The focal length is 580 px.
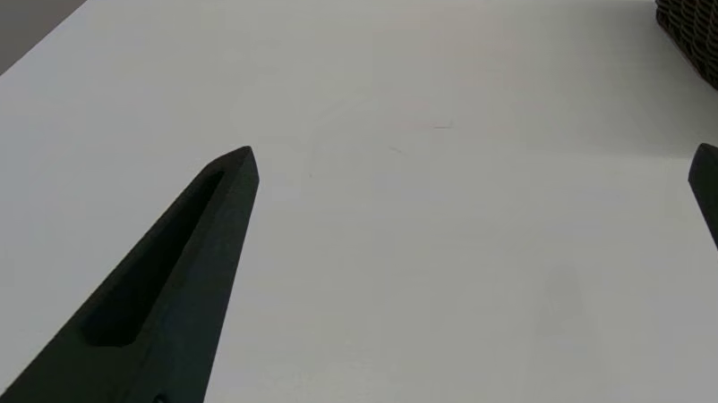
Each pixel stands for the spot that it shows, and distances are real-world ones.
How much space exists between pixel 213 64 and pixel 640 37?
0.30m

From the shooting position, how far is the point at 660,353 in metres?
0.21

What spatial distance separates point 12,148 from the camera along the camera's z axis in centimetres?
33.2

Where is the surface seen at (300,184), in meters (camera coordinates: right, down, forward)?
(-0.028, -0.009, 0.297)

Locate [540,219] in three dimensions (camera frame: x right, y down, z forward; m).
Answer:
(0.087, 0.009, 0.268)

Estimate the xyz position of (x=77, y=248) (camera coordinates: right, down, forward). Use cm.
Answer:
(-12.3, 2.1, 27.3)

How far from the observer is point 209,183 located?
11.0cm

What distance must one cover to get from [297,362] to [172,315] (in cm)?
14.7

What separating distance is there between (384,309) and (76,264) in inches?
5.33

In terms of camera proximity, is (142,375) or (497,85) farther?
(497,85)

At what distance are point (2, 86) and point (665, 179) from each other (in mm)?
395

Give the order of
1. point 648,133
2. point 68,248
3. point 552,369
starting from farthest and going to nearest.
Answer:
1. point 648,133
2. point 68,248
3. point 552,369

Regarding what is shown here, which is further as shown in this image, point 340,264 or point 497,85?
point 497,85

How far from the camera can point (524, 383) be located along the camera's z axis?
0.21 meters

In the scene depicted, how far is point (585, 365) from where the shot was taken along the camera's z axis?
0.688 ft

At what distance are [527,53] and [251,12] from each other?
21.1 centimetres

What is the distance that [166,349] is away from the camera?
0.262 ft

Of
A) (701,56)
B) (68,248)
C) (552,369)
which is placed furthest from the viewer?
(701,56)

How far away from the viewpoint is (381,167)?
0.30 metres

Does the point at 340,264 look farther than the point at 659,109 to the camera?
No

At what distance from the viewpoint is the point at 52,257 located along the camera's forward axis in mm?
271

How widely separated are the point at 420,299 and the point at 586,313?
6.9 centimetres

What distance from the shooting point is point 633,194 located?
277 mm
